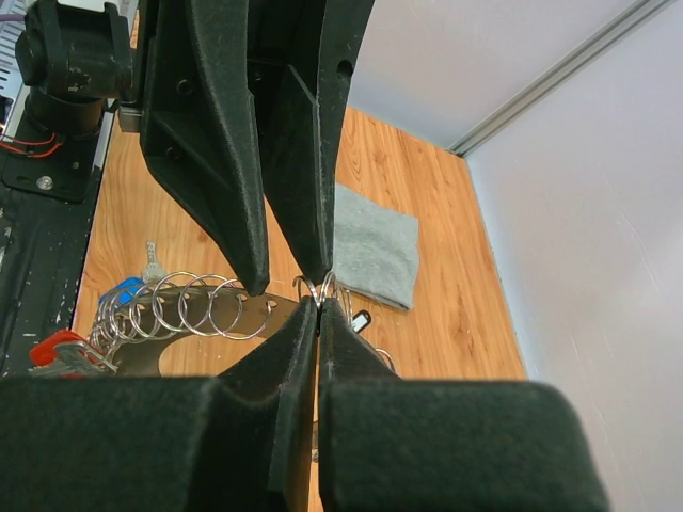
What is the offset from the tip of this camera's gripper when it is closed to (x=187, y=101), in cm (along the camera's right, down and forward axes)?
(-5.1, -7.7, 0.7)

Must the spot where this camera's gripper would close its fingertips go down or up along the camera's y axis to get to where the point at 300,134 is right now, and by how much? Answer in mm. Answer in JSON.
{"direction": "up", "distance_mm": 66}

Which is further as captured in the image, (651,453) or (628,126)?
(628,126)

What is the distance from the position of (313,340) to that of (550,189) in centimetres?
82.3

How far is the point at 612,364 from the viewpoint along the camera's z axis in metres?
0.655

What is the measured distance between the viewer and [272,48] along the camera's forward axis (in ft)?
0.535

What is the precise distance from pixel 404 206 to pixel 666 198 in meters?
0.405

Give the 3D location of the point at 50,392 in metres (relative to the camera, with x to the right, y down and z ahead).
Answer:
(-0.023, 0.011, 0.033)

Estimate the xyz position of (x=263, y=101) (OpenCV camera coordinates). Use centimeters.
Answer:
(-3.2, -6.5, 17.7)

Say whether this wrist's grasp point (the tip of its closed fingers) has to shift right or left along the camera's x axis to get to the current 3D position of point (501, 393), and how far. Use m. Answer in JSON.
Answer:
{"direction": "right", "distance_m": 0.019}

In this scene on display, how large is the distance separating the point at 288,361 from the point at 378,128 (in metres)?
0.778

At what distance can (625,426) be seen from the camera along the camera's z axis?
62.3cm

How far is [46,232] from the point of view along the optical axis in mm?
397

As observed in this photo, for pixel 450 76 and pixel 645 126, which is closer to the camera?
pixel 645 126

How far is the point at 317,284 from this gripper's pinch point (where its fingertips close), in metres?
0.015

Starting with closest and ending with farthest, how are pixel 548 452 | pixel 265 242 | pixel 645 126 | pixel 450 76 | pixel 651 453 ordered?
pixel 548 452, pixel 265 242, pixel 651 453, pixel 645 126, pixel 450 76

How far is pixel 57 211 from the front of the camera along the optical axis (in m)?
0.410

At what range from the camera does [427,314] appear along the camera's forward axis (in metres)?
0.662

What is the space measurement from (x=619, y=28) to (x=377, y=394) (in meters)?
0.953

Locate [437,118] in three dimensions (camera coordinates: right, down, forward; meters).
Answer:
(0.218, -0.297, 0.915)

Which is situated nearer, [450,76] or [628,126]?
[628,126]

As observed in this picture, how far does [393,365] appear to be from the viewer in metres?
0.574

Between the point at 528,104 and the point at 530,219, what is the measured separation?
25.2 centimetres

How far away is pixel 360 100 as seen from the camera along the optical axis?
0.850m

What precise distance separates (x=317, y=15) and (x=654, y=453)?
740 millimetres

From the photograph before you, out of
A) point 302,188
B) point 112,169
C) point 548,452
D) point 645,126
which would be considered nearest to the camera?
point 548,452

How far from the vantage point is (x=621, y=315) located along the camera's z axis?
2.157 ft
